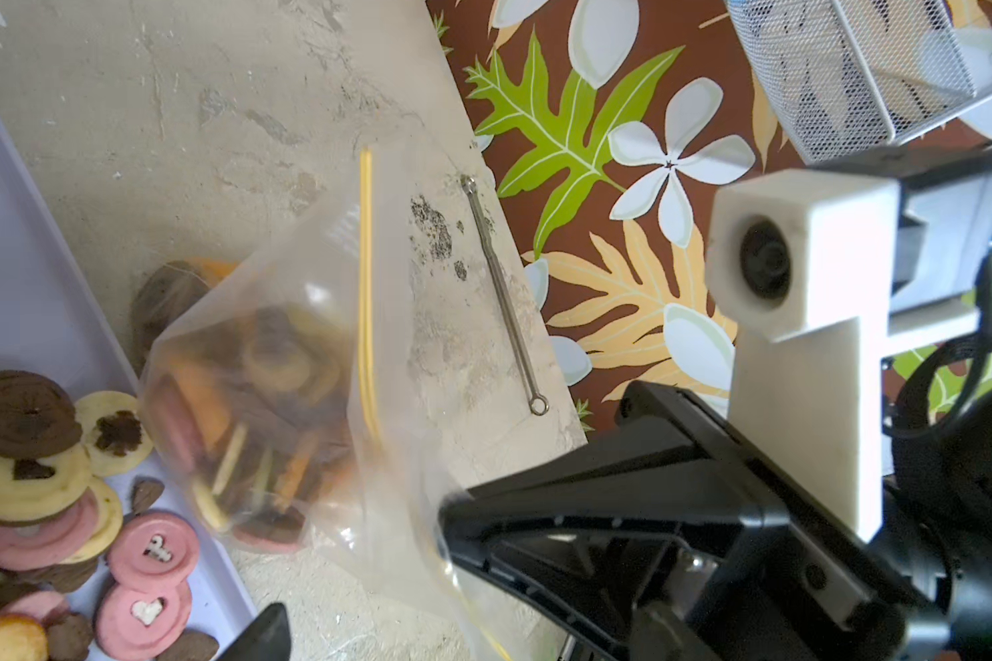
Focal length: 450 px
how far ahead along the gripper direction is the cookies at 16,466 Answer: 5.0 cm
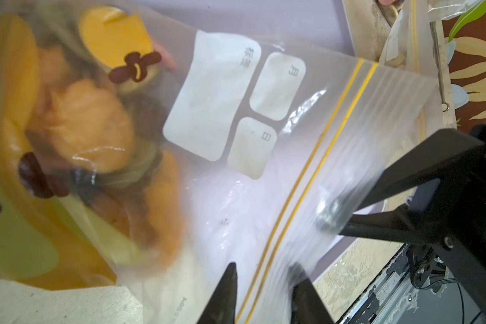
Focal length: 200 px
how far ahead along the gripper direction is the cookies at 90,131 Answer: 2.1 cm
